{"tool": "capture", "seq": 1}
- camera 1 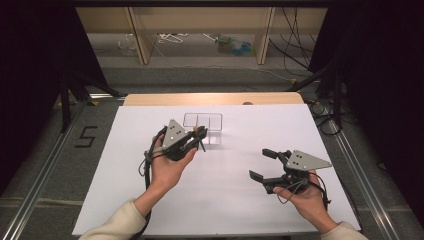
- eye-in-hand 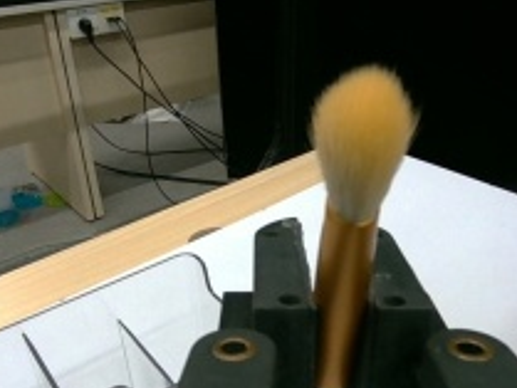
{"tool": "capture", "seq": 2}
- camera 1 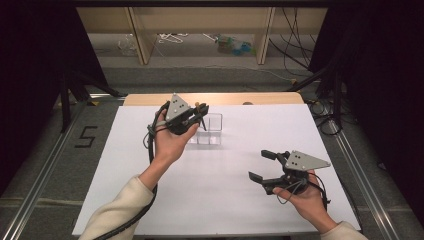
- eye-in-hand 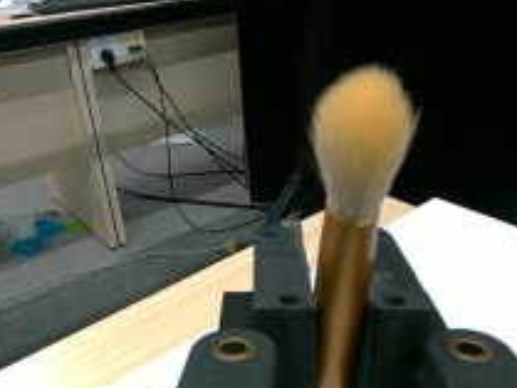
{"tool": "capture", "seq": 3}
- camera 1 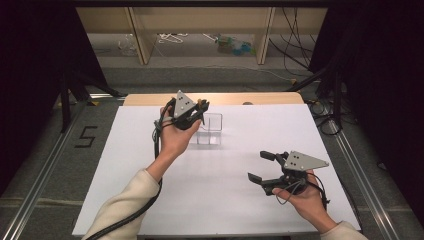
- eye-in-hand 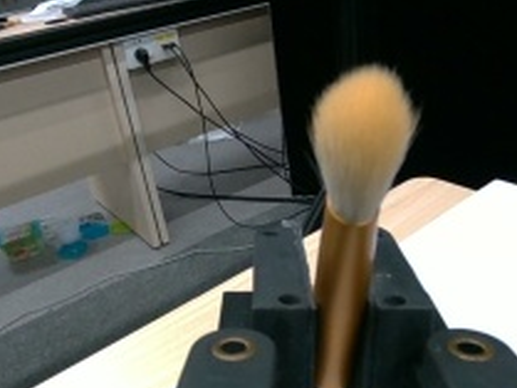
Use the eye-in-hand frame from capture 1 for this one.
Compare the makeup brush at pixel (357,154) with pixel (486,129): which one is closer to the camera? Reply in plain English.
The makeup brush at pixel (357,154) is nearer.
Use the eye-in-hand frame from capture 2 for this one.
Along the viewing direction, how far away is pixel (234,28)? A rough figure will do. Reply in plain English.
Looks like 1.8 metres.
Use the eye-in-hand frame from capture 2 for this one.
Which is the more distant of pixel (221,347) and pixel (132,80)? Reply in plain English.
Pixel (132,80) is farther.
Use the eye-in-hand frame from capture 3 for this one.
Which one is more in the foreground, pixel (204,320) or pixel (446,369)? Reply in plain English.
I'd say pixel (446,369).
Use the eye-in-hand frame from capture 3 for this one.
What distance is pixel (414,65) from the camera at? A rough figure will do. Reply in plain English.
Around 1.3 metres.
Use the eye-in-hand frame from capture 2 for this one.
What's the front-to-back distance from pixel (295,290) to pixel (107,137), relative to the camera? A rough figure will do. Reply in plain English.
It's 1.6 metres farther away.
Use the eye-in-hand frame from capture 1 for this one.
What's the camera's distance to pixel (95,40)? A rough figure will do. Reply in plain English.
Somewhere near 1.6 metres.
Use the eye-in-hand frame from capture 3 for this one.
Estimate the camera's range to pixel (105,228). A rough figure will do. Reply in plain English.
About 2.0 metres from the camera.
